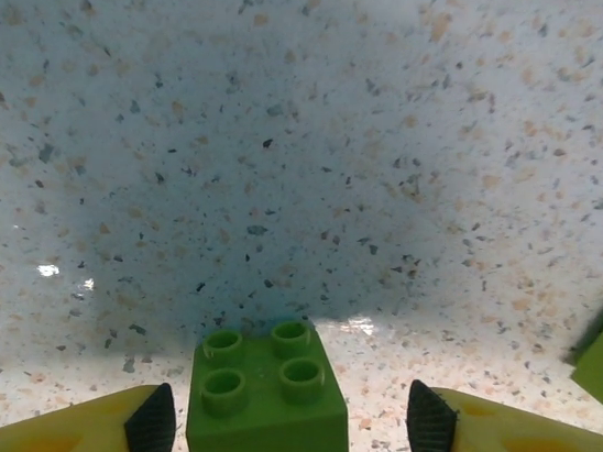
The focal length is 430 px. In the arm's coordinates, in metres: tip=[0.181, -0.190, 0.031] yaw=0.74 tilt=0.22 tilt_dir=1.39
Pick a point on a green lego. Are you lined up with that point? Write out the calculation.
Green lego: pixel (267, 410)
Where the gripper would land: (291, 408)
Gap right in the image ≈ -0.005 m
Gap up in the image ≈ 0.006 m
Image right, in the arm's axes = (cos(yaw), sin(yaw)) = (cos(0.74), sin(0.74)) = (0.738, 0.674)
Image up, in the arm's axes = (-sin(yaw), cos(yaw)) = (-0.674, 0.738)
Move = gap right · image right + gap up · image up = -0.005 · (0.738, 0.674) + 0.006 · (-0.674, 0.738) = (-0.008, 0.001) m
New position = tip + move = (0.181, -0.190) + (-0.008, 0.001) = (0.173, -0.189) m
Distance to move = √((-0.008)² + 0.001²) = 0.008 m
Lined up (within 0.02 m)? 0.008 < 0.02, so yes
